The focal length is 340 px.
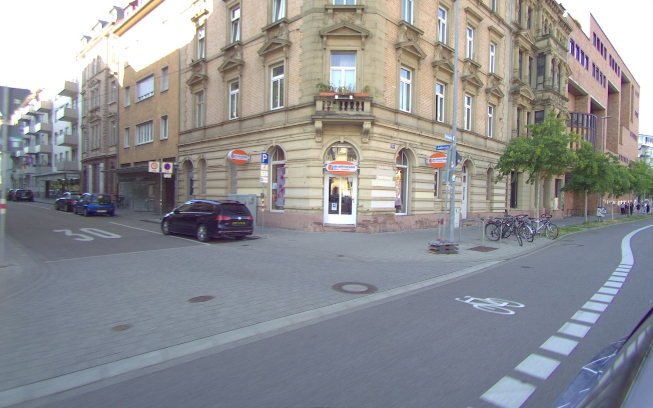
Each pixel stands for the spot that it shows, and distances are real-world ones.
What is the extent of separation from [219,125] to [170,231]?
7.63 m

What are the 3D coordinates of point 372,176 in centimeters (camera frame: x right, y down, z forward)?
(210, -96, 1417)

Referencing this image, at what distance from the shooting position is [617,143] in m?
47.4

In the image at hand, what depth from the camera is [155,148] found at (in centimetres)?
2405

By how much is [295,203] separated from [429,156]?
704 cm

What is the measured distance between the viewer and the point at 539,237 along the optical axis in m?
14.6

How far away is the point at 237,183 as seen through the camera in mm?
17745

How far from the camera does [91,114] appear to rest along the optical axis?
32.0m

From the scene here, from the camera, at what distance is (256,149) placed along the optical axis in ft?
54.5

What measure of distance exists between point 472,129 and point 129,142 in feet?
83.4

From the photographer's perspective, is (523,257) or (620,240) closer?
(523,257)

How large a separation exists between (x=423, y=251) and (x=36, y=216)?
22004mm

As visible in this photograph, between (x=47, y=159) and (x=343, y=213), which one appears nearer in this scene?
(x=343, y=213)

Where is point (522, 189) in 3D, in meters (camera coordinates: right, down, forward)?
(14.56, -0.72, 24.49)

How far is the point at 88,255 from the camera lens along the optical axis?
875 centimetres

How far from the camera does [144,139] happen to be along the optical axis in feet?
85.3

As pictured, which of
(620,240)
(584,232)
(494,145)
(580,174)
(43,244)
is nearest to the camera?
(43,244)

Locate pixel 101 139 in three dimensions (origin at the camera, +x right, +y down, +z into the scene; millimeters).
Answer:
(-20278, -5397, 31050)

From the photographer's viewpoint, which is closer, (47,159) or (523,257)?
(523,257)

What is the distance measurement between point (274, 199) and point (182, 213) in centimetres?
497

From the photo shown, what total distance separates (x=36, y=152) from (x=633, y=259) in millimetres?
59773

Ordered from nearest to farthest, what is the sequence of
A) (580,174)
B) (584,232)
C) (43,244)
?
(43,244)
(584,232)
(580,174)

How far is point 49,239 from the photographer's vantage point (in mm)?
11447
